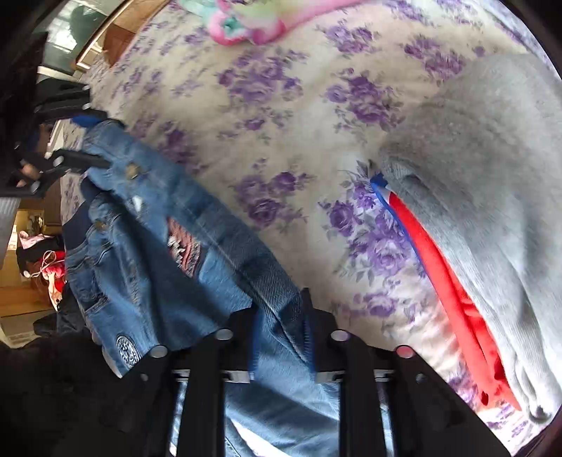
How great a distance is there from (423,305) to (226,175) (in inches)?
6.81

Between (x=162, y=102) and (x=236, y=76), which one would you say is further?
(x=162, y=102)

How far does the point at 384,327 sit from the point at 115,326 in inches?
10.55

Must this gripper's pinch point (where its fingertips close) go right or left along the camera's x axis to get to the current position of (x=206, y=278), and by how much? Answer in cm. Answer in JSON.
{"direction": "left", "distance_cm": 5.6}

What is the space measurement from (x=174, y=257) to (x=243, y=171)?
8.6 centimetres

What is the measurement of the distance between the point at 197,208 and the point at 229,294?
0.06m

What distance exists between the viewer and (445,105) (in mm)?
103

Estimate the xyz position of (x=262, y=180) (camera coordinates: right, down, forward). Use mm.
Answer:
(-15, -43, 154)

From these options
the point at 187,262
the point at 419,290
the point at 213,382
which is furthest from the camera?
the point at 187,262

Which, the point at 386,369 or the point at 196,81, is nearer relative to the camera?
the point at 386,369

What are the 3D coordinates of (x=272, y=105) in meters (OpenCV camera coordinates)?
(-0.008, -0.105, 0.147)

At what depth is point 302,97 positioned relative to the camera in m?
0.14

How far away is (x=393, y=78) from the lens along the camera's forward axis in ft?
0.38

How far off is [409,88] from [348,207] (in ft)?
0.36

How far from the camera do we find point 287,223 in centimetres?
14.9

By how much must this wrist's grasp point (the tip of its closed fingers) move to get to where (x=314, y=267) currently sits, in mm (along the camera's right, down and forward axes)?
(20, -18, 13)

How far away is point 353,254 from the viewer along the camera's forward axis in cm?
13.3

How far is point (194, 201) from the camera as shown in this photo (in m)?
0.12

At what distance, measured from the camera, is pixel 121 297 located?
17.5cm

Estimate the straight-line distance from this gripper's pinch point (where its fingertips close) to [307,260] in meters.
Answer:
0.03

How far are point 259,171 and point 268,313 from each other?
0.334 ft

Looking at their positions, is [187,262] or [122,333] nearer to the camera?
[187,262]

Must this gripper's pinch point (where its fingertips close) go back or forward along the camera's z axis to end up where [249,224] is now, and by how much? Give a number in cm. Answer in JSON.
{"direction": "forward", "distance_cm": 2.9}

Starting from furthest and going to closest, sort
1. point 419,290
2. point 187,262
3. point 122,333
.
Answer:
point 122,333, point 187,262, point 419,290

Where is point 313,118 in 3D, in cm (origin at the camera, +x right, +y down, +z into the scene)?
(2.3, -8.7, 13.8)

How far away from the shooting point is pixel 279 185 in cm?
15.0

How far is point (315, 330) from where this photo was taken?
0.271 ft
